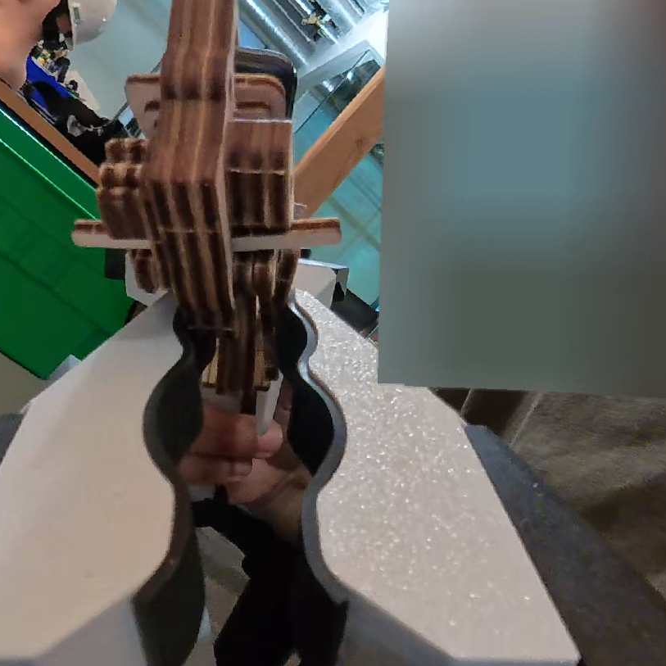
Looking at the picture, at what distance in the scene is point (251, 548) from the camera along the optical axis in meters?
0.393

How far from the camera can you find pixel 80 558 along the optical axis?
0.070 metres

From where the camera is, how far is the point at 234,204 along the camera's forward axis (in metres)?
0.100

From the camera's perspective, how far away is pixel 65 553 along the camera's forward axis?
0.070 metres

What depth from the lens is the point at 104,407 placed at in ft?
0.305
